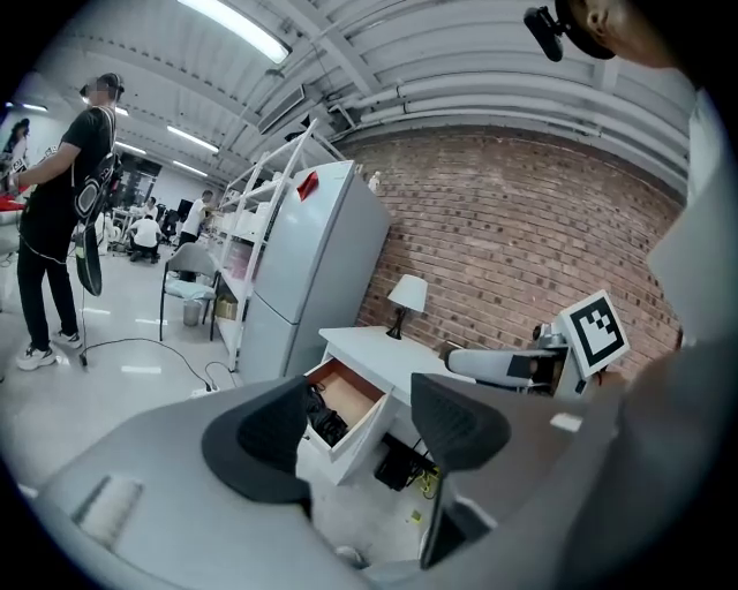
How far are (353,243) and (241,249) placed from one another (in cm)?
135.6

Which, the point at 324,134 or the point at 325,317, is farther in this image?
the point at 324,134

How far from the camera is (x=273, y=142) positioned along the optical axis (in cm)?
240.4

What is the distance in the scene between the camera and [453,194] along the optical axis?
105.2cm

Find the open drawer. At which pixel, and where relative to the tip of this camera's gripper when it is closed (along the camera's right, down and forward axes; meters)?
(349, 390), offset (-0.086, 0.380, 0.604)

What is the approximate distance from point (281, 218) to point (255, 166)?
149.9cm

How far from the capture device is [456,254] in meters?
1.008

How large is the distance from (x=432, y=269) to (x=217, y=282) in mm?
1869

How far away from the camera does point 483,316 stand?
34.76 inches

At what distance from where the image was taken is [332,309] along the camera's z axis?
3.259 feet

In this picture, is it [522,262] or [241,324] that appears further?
[241,324]

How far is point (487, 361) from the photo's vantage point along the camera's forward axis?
12.8 centimetres

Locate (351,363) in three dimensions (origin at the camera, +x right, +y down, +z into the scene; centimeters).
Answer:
(-6.4, 27.6, 65.0)

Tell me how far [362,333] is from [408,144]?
1.700m

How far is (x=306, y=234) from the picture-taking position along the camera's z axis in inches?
31.70

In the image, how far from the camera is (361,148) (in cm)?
162.1

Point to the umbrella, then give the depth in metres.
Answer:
(325, 424), 0.476 metres

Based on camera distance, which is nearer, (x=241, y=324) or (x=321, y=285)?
(x=321, y=285)

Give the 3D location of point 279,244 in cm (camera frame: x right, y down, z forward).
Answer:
(-50.5, -27.8, 92.0)
